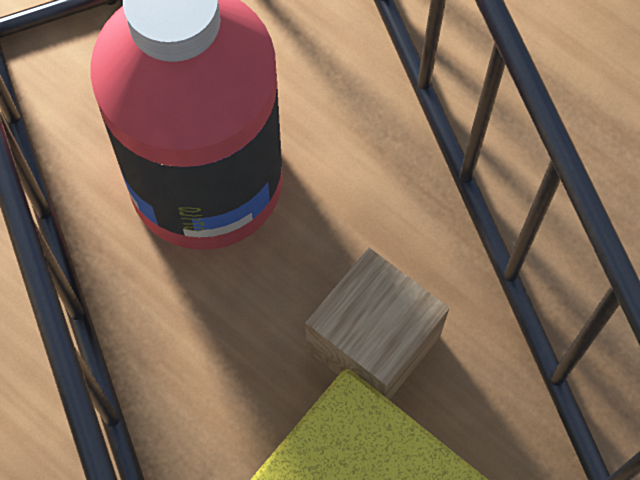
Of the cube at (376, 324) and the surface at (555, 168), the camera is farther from the cube at (376, 324).
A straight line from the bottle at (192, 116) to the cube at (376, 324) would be 10.9 cm long.
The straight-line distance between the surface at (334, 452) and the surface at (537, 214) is 11.4 cm.
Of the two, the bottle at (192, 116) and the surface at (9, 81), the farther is the surface at (9, 81).
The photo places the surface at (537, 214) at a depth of 45.8 cm.
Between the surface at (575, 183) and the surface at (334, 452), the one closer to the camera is the surface at (575, 183).
